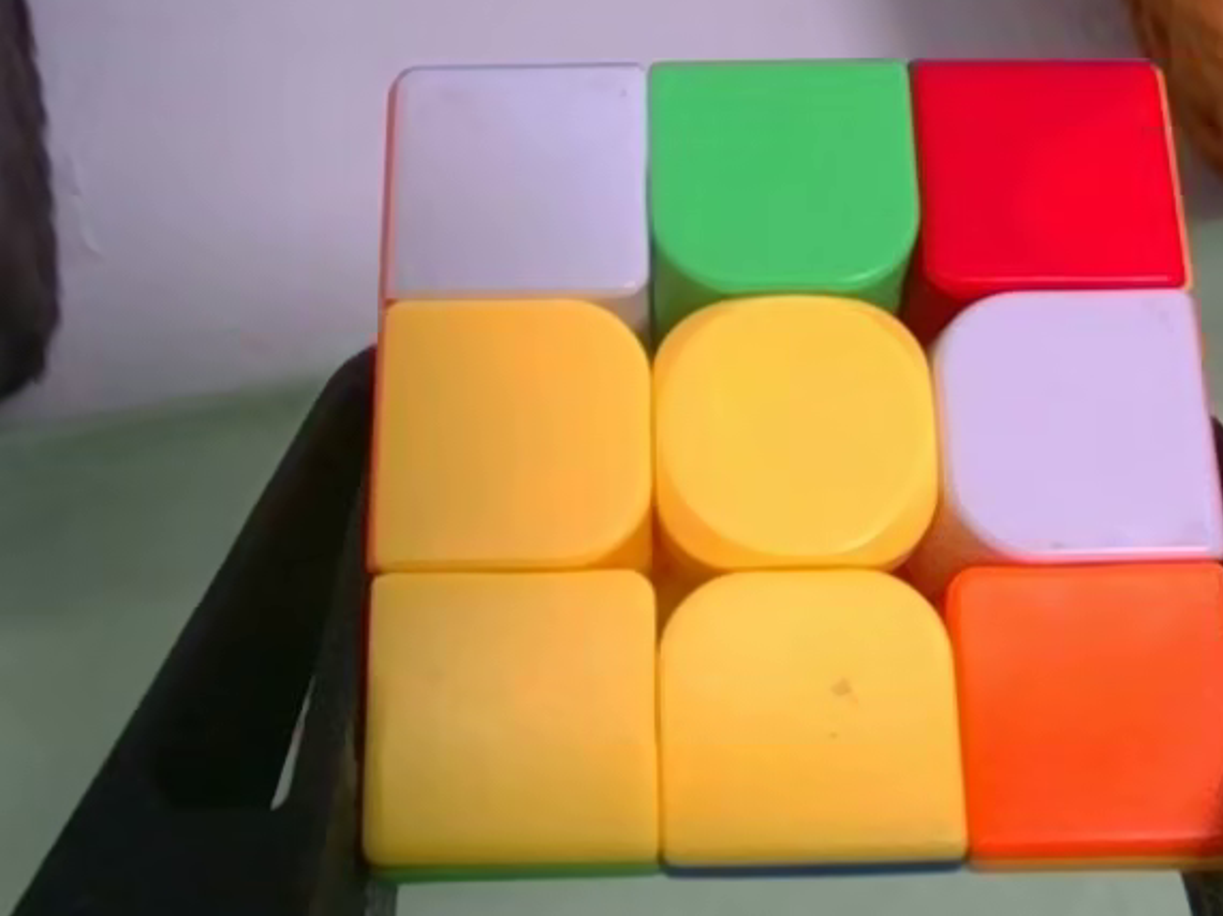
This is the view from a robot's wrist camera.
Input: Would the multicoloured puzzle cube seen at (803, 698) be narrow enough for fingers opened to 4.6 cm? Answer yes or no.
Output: no
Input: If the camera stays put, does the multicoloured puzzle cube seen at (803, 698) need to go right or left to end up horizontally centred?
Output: left
